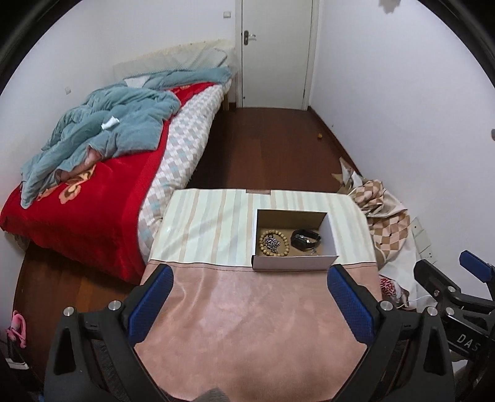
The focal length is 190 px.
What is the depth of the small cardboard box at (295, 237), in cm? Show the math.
Actual size ≈ 14.1 cm
Edge pixels: (294, 271), (296, 211)
Apparent size = √((296 - 294)² + (271 - 211)²) = 60 px
Distance from the camera = focal length · actual size / apparent size = 190 · 14.1 / 60 = 44.6 cm
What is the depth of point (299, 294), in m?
0.377
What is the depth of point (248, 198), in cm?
55.4
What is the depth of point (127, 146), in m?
0.619
